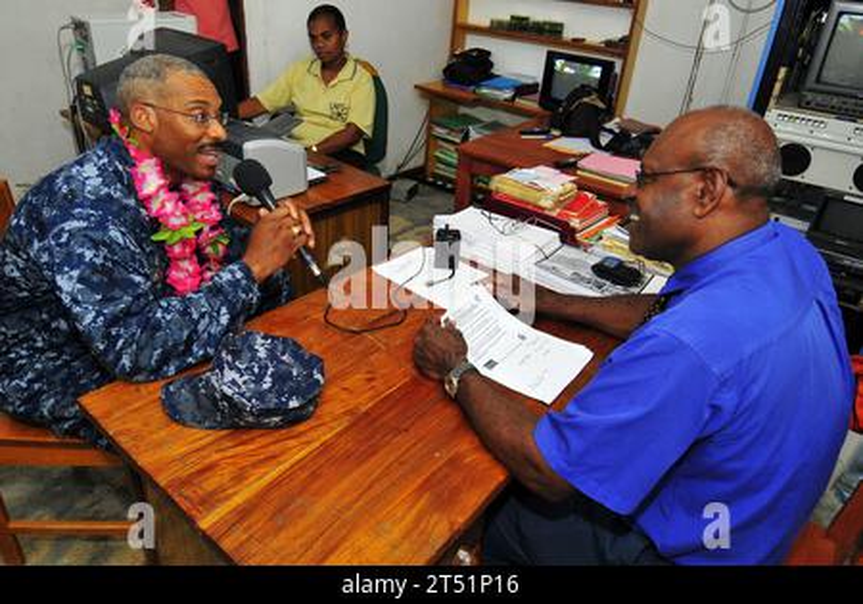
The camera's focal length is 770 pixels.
[INFO] the blue cap at <248, 386> span: 0.23 meters.
[INFO] the printed document at <516, 348> vs the blue cap at <248, 386> farther: The printed document.
[INFO] true length of the handheld microphone at <265, 196>: 0.27 meters.
